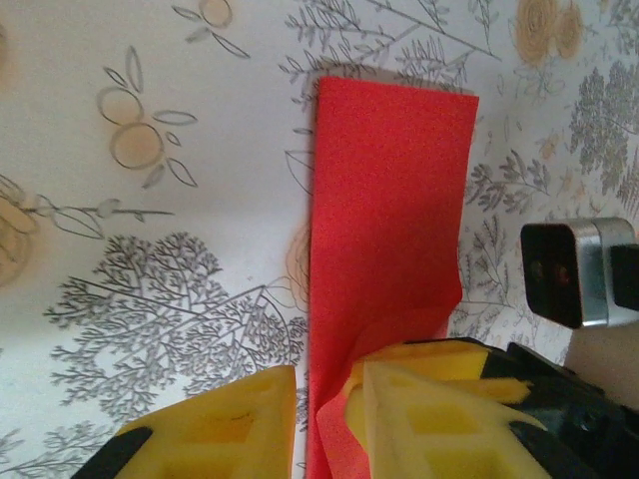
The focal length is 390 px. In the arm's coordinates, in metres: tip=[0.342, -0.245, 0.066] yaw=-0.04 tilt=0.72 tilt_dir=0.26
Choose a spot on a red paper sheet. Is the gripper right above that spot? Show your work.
Red paper sheet: pixel (393, 145)
Spot straight below the gripper: (235, 315)
Error right in the image ~ 0.072 m
Error up in the image ~ 0.054 m
Image right, in the arm's axes = (cos(yaw), sin(yaw)) = (cos(-0.04), sin(-0.04)) = (0.999, -0.040)
Image up, in the arm's axes = (-sin(yaw), cos(yaw)) = (0.040, 0.999)
Move = error right * image right + error up * image up = 0.072 * (0.999, -0.040) + 0.054 * (0.040, 0.999) = (0.074, 0.051) m
New position = tip + move = (0.342, -0.245) + (0.074, 0.051) = (0.416, -0.194) m
Distance to move = sqrt(0.074**2 + 0.051**2) = 0.090 m
Lined up (within 0.02 m)? 0.090 >= 0.02, so no
